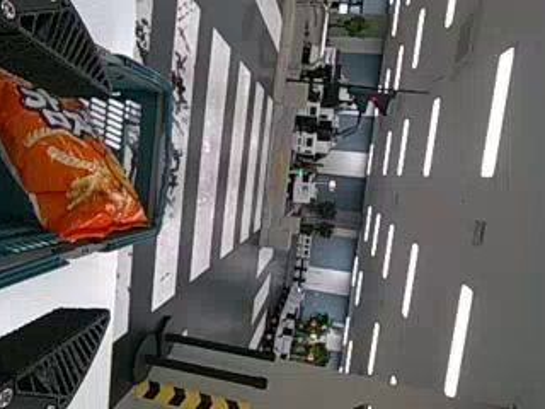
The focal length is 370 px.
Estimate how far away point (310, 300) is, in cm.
1536.9
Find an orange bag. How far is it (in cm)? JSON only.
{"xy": [63, 166], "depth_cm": 36.1}
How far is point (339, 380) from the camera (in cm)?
287.8
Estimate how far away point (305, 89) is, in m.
6.603
